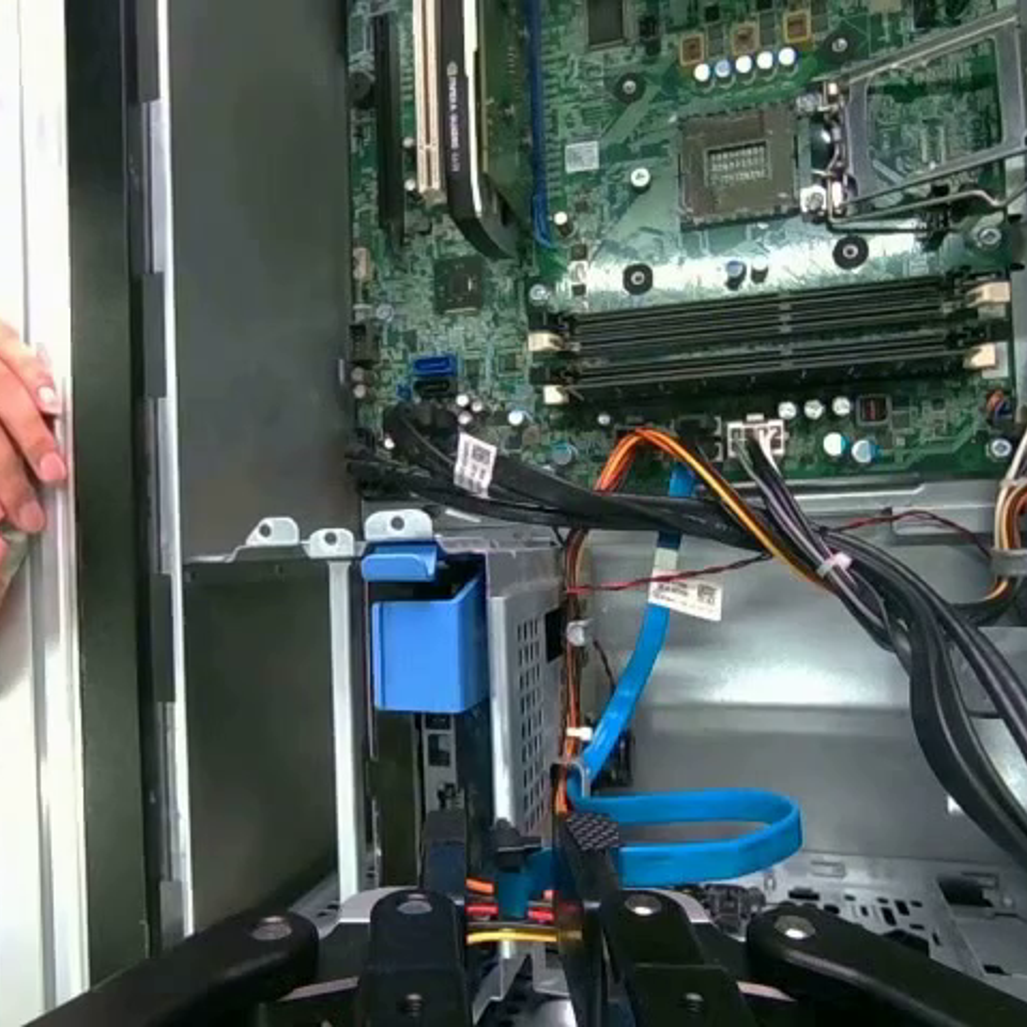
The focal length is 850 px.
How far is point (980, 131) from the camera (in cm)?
28.8
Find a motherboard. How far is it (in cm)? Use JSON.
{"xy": [623, 230], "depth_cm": 33.0}
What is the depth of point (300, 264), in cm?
31.5
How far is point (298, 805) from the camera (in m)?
0.30
